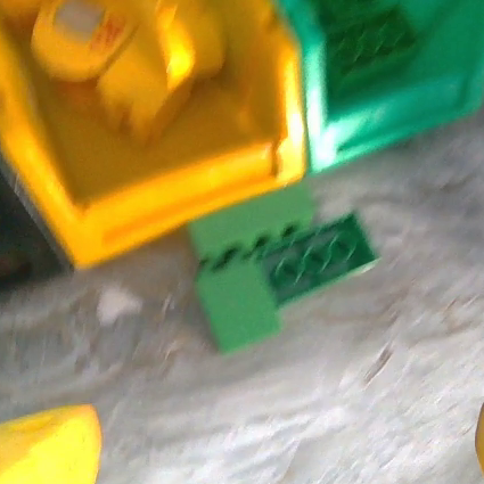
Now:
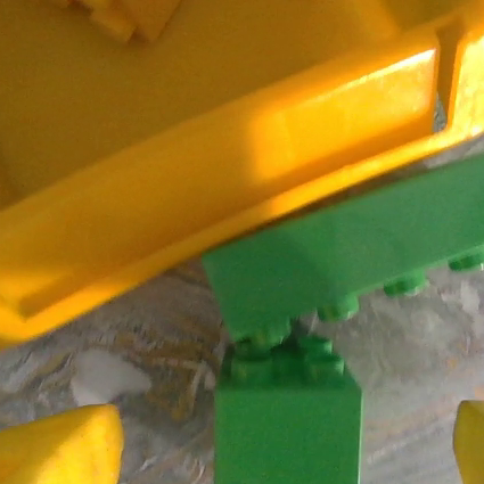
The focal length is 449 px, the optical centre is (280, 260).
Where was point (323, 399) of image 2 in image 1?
[231, 286]
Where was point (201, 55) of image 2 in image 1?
[177, 147]
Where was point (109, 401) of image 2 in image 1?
[118, 315]
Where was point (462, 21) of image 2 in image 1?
[277, 137]
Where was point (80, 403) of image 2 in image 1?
[102, 316]
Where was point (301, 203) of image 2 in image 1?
[222, 201]
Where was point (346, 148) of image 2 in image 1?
[239, 180]
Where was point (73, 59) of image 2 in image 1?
[116, 145]
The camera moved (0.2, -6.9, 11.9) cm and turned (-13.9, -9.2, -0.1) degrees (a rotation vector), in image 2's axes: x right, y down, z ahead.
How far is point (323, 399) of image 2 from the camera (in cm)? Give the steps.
Same point in image 1: (231, 286)
Lens distortion: small
Without the rotation = (231, 286) rotated by (13.9, 9.2, 0.1) degrees = (304, 176)
Disparity in y = 176 − 399 = -223 px
Pixels from centre = 176 − 260 = -84 px
Depth = (focal length × move down − pixels from centre × move ahead) / disparity = (449 × (-6.9) − (-84) × 11.9) / (-223) = (-3098.1 − (-999.6)) / (-223) = -2098.5 / (-223) = 9.4 cm
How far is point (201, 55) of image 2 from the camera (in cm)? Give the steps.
Same point in image 1: (177, 147)
Lens distortion: small
Without the rotation = (177, 147) rotated by (13.9, 9.2, 0.1) degrees = (245, 25)
Disparity in x = 245 − 201 = 44 px
Pixels from centre = 245 − 280 = -35 px
Depth = (focal length × move right − pixels from centre × move ahead) / disparity = (449 × 0.2 − (-35) × 11.9) / 44 = (89.8 − (-416.5)) / 44 = 506.3 / 44 = 11.5 cm
